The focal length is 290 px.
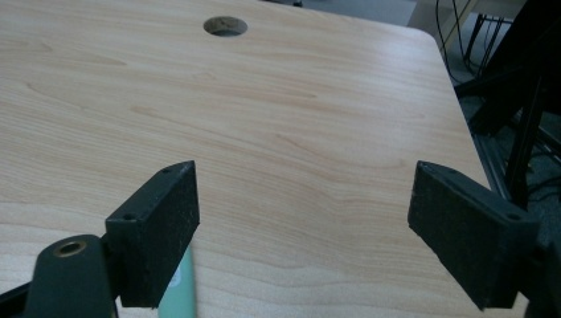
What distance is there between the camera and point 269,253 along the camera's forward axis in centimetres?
16.2

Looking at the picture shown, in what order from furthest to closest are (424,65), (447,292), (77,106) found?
1. (424,65)
2. (77,106)
3. (447,292)

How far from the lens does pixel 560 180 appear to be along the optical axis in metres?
1.088

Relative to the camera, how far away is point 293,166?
0.668 ft

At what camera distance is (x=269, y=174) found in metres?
0.197

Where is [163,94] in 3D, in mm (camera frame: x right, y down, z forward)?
(-97, -53, 240)

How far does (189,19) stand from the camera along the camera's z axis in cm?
32.9

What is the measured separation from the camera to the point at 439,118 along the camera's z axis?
0.832 ft

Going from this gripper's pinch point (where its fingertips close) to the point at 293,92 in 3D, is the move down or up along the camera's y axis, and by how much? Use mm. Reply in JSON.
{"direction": "up", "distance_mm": 66}

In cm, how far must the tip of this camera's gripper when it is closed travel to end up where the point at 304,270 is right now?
7.1

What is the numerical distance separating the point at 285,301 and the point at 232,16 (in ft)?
1.042

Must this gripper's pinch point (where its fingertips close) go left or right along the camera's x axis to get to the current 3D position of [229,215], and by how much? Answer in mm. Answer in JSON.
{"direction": "left", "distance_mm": 39}

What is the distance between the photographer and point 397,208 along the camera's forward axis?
18.9 cm

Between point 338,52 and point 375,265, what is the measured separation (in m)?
0.230

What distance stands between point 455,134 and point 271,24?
23.1 centimetres

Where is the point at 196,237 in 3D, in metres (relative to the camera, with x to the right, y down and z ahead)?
(-0.048, 0.045, 0.164)

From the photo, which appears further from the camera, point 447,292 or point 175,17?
point 175,17

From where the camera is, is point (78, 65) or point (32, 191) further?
point (78, 65)

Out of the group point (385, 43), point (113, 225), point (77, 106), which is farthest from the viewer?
point (385, 43)

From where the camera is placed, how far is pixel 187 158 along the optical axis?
0.199 metres

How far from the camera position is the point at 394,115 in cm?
25.1

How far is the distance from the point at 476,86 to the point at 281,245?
103.8 cm

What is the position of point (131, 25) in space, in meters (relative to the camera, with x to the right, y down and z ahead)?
(-0.159, -0.143, 0.307)

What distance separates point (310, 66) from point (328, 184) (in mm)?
143

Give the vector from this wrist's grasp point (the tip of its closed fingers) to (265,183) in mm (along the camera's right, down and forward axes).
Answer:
(-19, 10, 80)

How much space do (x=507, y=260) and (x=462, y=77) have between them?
5.881 ft

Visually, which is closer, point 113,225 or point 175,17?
point 113,225
